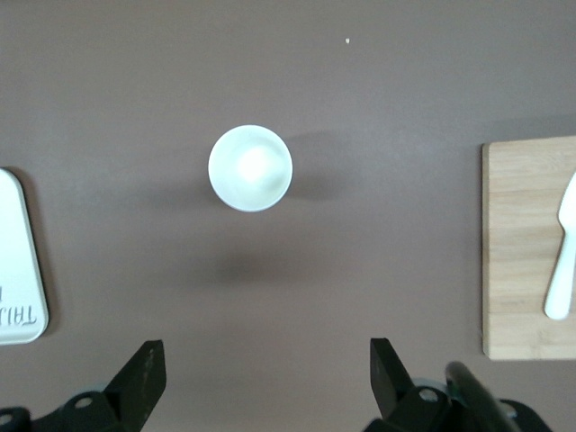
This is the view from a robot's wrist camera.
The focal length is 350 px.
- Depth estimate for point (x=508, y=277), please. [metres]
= 0.370
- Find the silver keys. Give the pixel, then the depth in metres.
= no silver keys in view
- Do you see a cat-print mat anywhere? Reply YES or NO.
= NO
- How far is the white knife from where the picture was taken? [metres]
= 0.361
